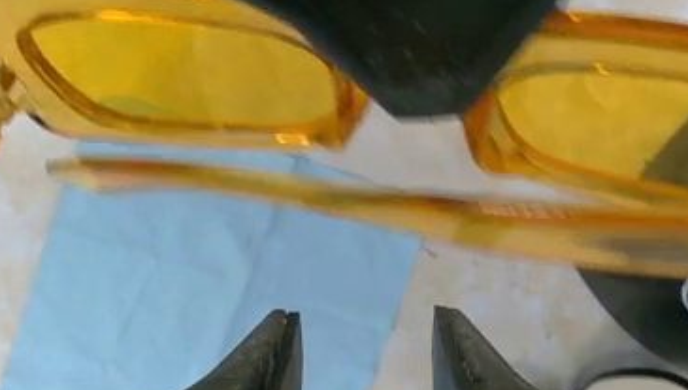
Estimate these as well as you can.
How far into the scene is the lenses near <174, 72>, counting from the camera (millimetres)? 130 millimetres
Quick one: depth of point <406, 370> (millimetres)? 333 millimetres
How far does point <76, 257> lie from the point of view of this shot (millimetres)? 303 millimetres
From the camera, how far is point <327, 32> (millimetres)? 97 millimetres
